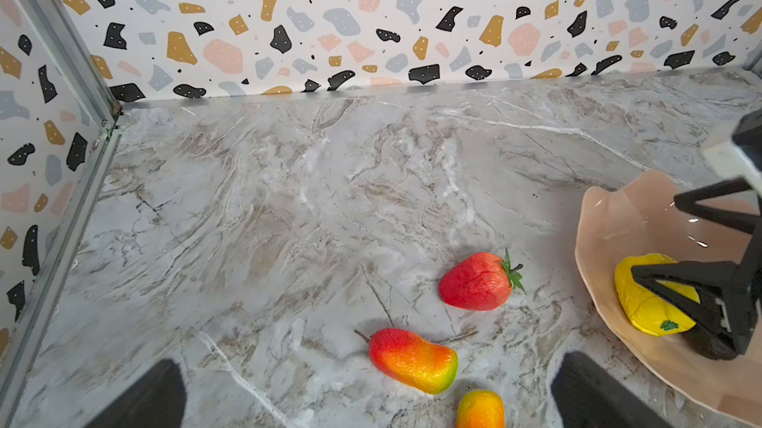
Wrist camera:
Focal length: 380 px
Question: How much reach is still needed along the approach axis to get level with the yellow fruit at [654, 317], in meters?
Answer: 0.199 m

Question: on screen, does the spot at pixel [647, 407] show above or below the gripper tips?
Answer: below

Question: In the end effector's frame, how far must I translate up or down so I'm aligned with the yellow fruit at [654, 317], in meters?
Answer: down: 0.199 m

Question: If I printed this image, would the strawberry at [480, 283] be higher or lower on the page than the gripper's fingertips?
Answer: higher

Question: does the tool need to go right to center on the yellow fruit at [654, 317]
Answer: yes

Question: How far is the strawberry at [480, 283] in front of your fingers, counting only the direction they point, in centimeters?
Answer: 23.1 cm

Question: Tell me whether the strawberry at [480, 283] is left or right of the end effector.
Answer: right

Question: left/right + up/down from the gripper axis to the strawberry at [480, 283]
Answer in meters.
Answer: right: 0.116 m / down: 0.188 m

